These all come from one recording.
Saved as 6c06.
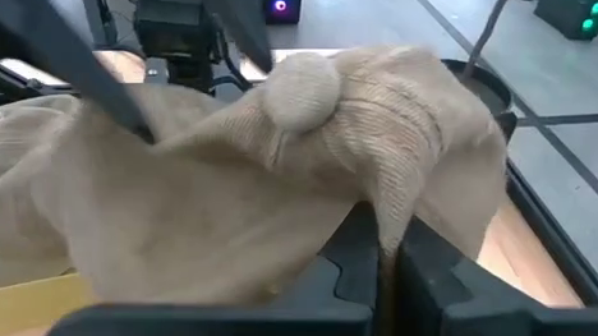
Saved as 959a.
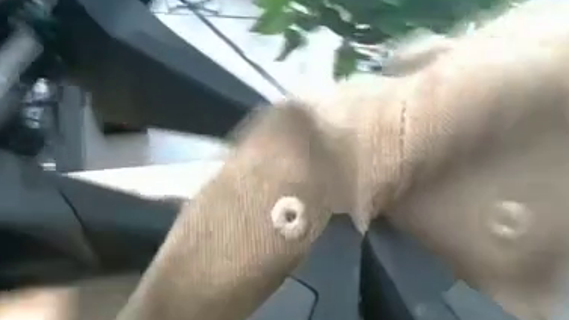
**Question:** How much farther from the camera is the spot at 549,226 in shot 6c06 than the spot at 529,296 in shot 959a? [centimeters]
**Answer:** 32.2 cm.

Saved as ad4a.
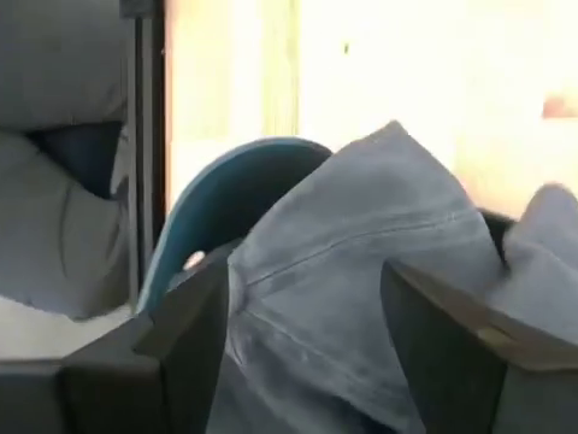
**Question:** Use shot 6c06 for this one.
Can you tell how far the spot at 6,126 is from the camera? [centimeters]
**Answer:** Approximately 31.1 cm.

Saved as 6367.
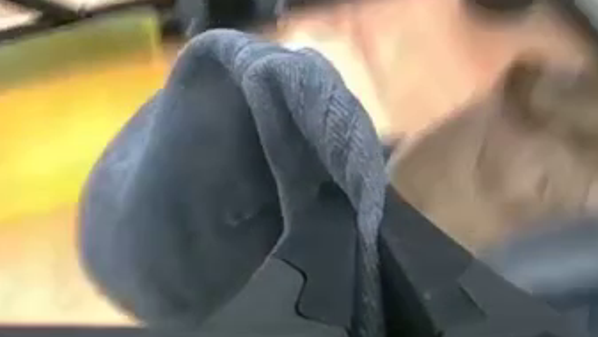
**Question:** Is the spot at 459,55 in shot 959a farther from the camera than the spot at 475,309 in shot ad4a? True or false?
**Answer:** True.

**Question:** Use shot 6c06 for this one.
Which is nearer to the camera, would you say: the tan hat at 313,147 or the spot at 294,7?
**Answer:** The tan hat at 313,147.

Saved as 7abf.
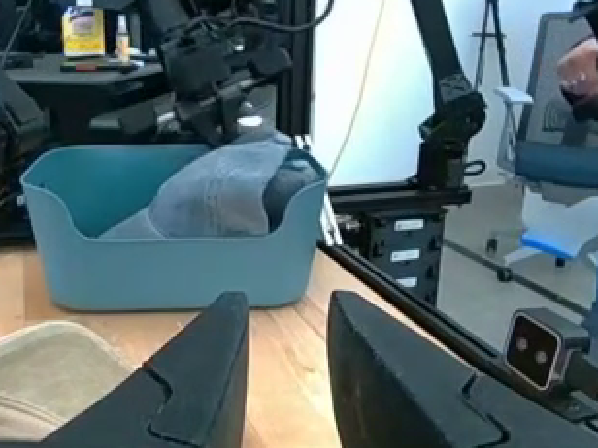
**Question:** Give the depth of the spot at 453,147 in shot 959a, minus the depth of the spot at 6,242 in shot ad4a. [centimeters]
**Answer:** -38.4 cm.

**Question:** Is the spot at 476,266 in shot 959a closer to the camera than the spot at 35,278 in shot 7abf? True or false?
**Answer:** True.

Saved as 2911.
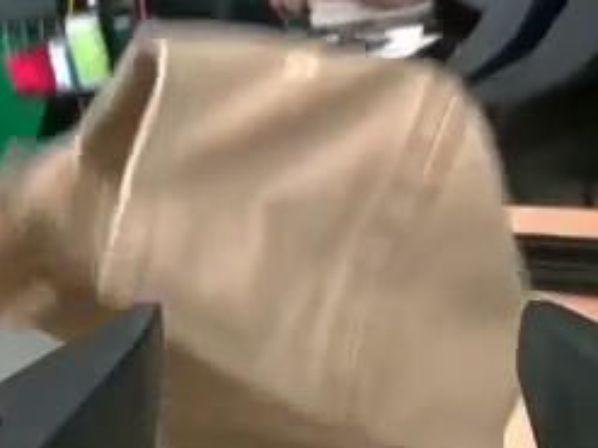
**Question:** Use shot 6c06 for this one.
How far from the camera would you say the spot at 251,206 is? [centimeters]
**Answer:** Approximately 13.2 cm.

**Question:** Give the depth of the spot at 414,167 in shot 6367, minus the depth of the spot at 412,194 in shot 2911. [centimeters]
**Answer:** 33.9 cm.

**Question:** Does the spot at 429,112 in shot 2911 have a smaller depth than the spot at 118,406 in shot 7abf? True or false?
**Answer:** False.

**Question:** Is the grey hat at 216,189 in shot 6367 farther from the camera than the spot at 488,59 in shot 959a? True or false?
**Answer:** True.

